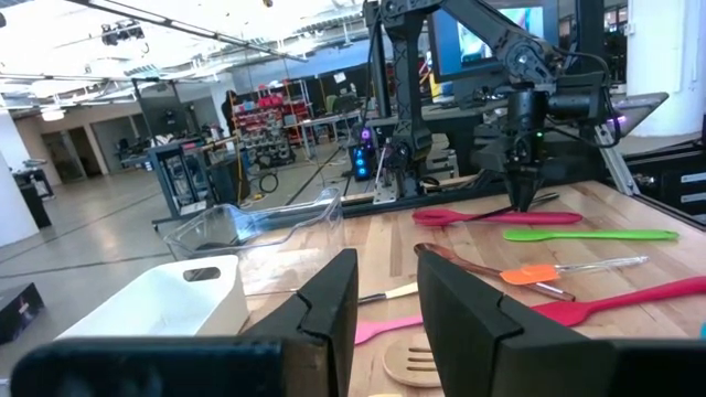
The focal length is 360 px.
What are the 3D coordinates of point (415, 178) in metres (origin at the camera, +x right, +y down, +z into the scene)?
(0.125, -0.050, 0.758)

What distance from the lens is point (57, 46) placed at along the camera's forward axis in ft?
14.847

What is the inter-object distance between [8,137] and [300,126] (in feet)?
12.452

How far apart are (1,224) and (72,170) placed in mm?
1345

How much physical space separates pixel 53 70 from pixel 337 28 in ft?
12.305

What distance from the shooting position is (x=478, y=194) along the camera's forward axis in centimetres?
72.8

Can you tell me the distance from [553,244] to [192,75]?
540.5 cm

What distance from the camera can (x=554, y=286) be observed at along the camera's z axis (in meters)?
0.410

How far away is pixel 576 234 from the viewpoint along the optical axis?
50.5 centimetres

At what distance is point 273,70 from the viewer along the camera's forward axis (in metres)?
5.036

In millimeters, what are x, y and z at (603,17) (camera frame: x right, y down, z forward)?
(435, -324, 619)

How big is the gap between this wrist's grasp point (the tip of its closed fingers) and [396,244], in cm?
49.3

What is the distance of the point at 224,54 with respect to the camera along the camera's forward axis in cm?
486.6

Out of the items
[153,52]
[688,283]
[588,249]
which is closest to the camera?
[688,283]

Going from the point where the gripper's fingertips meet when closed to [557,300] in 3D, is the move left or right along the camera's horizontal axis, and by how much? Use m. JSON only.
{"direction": "right", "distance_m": 0.209}

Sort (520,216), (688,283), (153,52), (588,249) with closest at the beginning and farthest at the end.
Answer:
(688,283), (588,249), (520,216), (153,52)

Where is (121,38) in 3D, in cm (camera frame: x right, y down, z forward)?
(-304.2, -212.6, 458.5)

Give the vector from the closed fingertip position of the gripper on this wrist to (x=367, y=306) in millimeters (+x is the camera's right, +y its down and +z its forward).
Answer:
(5, 113, 343)

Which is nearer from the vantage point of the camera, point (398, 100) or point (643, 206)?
point (643, 206)

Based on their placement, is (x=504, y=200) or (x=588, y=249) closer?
(x=588, y=249)

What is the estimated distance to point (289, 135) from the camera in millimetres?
4908

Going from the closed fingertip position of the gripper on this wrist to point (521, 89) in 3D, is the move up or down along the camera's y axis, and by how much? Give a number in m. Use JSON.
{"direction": "up", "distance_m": 0.184}

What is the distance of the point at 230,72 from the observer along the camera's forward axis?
497.4 cm

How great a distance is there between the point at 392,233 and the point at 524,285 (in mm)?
261

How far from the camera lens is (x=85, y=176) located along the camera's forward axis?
17.164 feet

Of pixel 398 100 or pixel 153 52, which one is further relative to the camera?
pixel 153 52

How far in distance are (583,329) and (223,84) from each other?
5.418 metres
